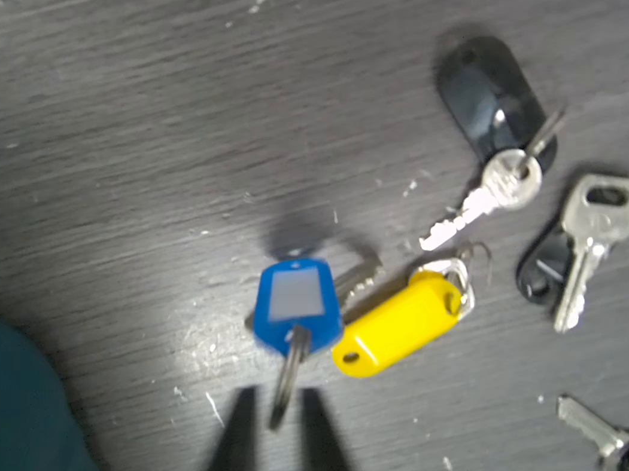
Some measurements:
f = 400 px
Input: Tell me how wide the yellow tag at (417, 315) is. In inches, please.
Output: 0.8 in
Input: how long the yellow tag at (417, 315) in real life
In inches, please.
Output: 1.9 in
Input: i need the depth for the yellow tag at (417, 315)
In inches, please.
Output: 5.2 in
